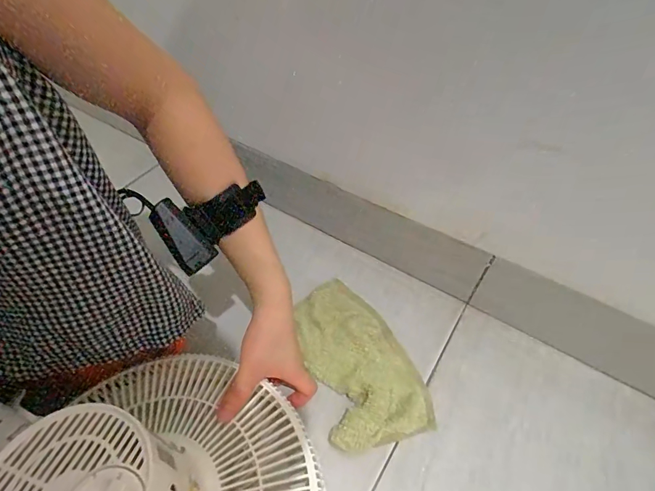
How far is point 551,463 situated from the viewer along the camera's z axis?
402 mm

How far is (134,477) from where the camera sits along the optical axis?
21.8cm

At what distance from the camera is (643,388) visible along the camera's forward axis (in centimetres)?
44.6

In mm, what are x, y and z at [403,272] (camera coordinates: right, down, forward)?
(115, 41, 566)

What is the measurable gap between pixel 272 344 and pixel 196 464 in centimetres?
12.3

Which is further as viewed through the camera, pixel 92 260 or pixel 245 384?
pixel 245 384

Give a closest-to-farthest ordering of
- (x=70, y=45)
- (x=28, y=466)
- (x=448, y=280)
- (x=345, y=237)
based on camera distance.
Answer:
(x=28, y=466) → (x=70, y=45) → (x=448, y=280) → (x=345, y=237)

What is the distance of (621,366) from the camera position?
1.470 feet

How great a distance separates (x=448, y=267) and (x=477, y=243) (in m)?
0.073

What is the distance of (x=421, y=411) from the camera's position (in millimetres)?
434

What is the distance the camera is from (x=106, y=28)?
0.887ft

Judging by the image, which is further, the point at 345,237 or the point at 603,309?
the point at 345,237

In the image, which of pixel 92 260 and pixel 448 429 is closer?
pixel 92 260

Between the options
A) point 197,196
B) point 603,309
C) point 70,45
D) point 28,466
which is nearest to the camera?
point 28,466

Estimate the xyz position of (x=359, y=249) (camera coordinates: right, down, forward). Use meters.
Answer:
(0.050, 0.006, 0.591)

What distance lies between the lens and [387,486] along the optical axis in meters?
0.398

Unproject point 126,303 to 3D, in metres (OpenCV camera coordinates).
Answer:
(-0.176, 0.050, 0.328)

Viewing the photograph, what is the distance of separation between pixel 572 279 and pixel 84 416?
46.3cm

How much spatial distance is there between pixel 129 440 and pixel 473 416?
0.366m

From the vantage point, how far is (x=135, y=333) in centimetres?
35.3

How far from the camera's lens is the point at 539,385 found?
1.502 feet

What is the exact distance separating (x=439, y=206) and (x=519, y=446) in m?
0.280

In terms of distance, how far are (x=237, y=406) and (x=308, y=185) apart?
0.313 m
